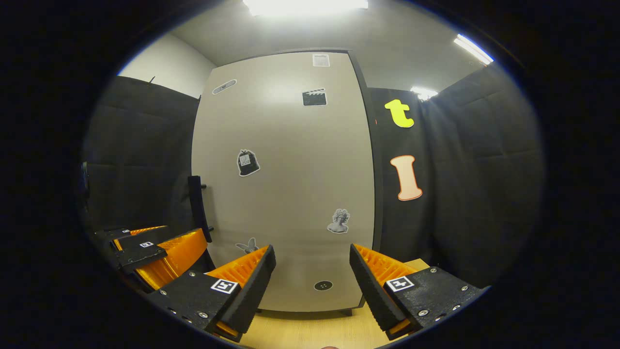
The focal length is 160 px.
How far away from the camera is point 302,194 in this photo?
239 mm

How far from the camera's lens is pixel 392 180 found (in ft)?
2.584

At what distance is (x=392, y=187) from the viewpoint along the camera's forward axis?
78.0cm

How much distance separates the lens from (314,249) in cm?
24.0

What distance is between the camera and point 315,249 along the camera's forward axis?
24.1cm

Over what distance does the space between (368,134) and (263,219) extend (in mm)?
239

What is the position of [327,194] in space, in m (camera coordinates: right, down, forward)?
(0.026, 0.029, 0.240)

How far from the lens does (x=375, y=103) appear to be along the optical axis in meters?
0.894

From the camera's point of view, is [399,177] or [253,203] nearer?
[253,203]

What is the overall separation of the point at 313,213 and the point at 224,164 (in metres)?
0.176

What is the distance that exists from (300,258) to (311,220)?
8.6 centimetres

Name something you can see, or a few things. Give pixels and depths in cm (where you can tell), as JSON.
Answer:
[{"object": "stiff black handle", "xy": [199, 209]}, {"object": "closed cabinet door", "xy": [283, 179], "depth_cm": 23.9}]

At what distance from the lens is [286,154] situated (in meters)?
0.238

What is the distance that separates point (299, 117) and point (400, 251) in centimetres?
94.3

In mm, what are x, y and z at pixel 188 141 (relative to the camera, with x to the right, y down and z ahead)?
(-551, -188, 518)

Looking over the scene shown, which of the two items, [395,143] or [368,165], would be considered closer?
[368,165]

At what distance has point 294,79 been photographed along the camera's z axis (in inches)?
9.37
